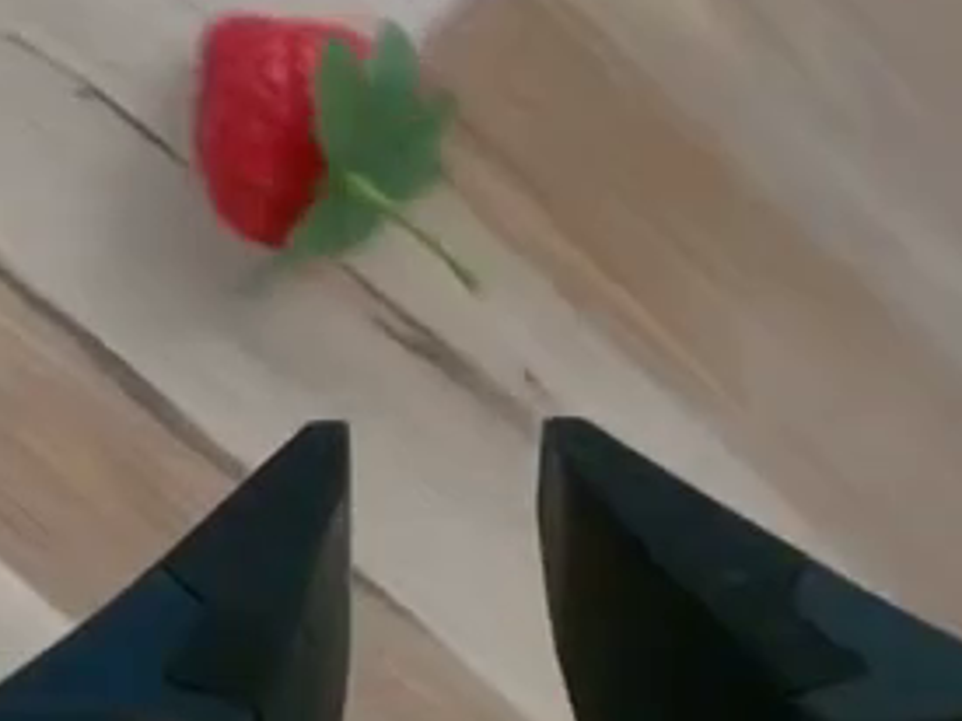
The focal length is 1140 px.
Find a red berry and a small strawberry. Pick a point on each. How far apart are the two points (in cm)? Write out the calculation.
Red berry: at (264, 166), depth ≈ 16.5 cm
Small strawberry: at (323, 124), depth ≈ 16.2 cm
Gap in the image plane ≈ 1.0 cm
Depth gap = 16.5 - 16.2 = 0.3 cm
Straight-line distance = sqrt(gap in the image plane^2 + depth gap^2) = sqrt(1.0^2 + 0.3^2) = 1.0 cm
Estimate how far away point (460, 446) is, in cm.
18.3
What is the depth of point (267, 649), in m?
0.06
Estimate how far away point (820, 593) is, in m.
0.07
